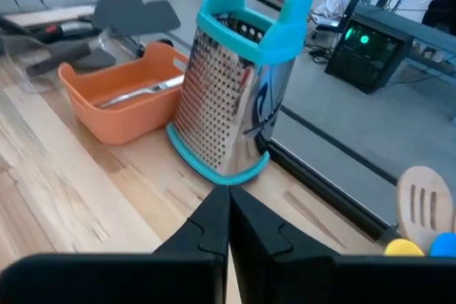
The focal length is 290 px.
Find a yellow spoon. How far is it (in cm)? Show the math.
Pixel: (402, 247)
Opposite edges: (386, 247), (418, 247)
Span in pixels = 418 - 386 = 32 px
Physical span ≈ 2.9 cm
Distance = focal length × physical span / span in pixels = 290 × 2.9 / 32 = 26.3 cm
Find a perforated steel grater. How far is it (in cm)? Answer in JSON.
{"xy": [247, 47], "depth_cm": 28.3}
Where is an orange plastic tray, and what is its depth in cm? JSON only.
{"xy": [120, 122], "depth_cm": 39.0}
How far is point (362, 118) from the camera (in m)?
2.234
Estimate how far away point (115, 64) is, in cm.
55.6
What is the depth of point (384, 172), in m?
1.825
